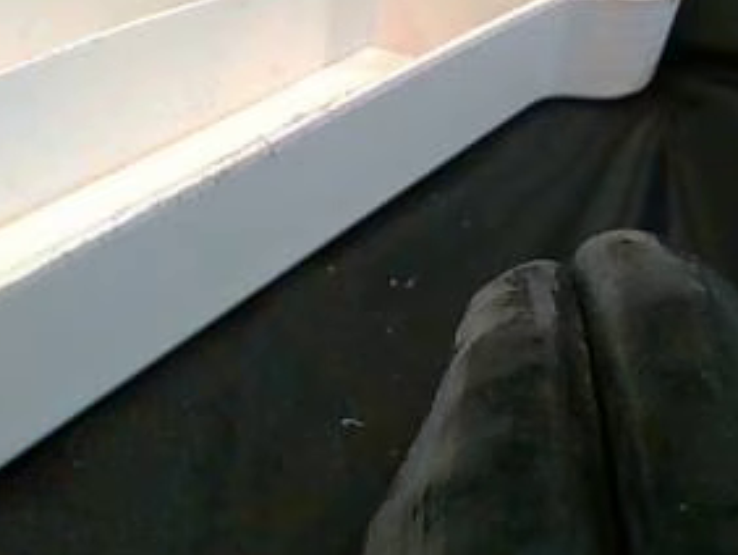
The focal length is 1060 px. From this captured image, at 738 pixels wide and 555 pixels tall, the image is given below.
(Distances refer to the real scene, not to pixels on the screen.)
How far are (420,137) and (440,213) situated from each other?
0.018m

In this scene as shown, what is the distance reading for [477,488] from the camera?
64mm

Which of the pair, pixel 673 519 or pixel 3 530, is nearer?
pixel 673 519

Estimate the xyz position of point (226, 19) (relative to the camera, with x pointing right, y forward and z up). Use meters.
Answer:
(-0.032, 0.243, 0.059)

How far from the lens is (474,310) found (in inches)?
3.49

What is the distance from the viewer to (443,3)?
0.934 ft

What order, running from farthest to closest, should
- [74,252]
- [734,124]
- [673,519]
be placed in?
[734,124] > [74,252] > [673,519]

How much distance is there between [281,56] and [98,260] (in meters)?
0.108

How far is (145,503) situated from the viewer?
17.7 centimetres

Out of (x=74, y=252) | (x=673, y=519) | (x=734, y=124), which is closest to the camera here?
(x=673, y=519)

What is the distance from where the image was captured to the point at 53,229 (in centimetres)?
22.7

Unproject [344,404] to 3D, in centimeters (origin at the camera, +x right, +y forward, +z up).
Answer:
(-0.4, 19.3, -2.2)

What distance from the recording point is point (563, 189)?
0.817 feet

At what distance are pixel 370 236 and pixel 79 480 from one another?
0.269ft

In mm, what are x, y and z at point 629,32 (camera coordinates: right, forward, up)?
(70, 273, 66)

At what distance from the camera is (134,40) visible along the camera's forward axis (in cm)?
22.2

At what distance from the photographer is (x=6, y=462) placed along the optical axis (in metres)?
0.184

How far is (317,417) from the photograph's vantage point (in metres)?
0.190

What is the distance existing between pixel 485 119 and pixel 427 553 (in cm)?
21.0

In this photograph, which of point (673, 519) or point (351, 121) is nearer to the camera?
point (673, 519)

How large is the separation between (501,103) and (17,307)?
0.139 metres

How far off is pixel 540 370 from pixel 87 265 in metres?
0.114
